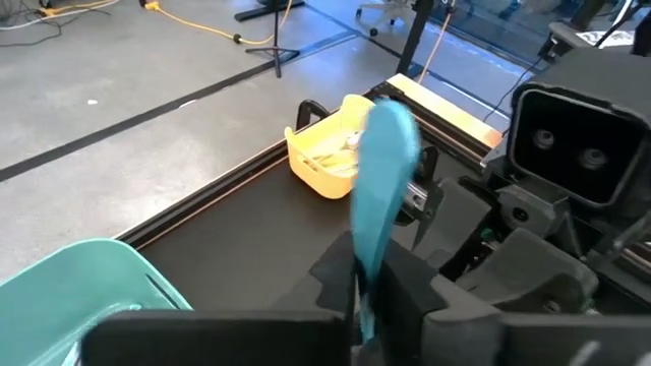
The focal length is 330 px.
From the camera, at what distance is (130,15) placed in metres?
2.392

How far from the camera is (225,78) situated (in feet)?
6.896

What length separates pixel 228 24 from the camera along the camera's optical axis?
2546 millimetres

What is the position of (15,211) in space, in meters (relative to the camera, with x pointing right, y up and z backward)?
(-1.251, -0.103, -1.304)

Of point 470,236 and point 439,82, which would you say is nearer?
point 470,236

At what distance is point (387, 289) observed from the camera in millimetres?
80

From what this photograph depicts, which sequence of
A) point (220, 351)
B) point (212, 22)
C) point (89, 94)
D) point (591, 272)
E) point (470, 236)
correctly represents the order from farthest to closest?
point (212, 22) > point (89, 94) > point (470, 236) > point (591, 272) > point (220, 351)

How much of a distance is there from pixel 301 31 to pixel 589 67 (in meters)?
2.870

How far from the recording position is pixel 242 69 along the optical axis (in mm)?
2202

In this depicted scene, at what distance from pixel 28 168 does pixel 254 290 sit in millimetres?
1597

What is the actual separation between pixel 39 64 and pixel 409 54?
2.285 meters

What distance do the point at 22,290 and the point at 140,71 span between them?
2063 millimetres

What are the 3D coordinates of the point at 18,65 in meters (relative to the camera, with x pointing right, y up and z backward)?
(-1.757, 0.685, -1.852)

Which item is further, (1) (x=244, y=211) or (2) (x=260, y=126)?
(2) (x=260, y=126)

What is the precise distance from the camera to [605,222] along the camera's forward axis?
0.446ft

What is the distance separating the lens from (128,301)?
39.4 cm

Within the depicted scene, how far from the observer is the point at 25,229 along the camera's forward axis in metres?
1.265

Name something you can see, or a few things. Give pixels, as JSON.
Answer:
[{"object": "teal-blue spoon", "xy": [385, 142]}]
